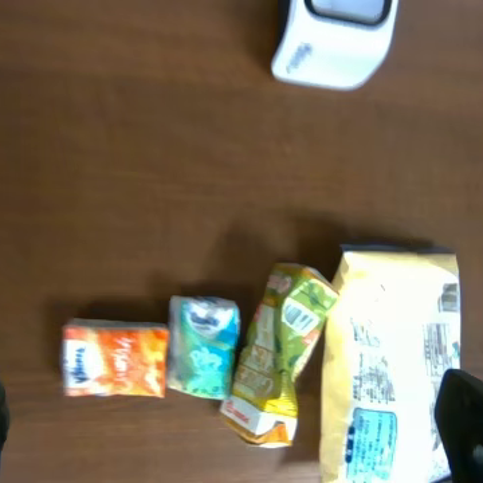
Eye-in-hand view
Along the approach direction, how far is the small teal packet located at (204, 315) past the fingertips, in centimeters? 20.3
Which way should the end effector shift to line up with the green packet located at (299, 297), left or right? right
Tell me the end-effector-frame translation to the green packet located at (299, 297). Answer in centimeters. right: 5.4, down: 10.5, forward: 20.1
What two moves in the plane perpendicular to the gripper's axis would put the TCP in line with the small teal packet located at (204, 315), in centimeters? left: 1.6, down: 12.4
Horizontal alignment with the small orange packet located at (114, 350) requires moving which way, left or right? left
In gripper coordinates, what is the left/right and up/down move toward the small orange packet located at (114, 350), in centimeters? left: 8.0, down: 13.6
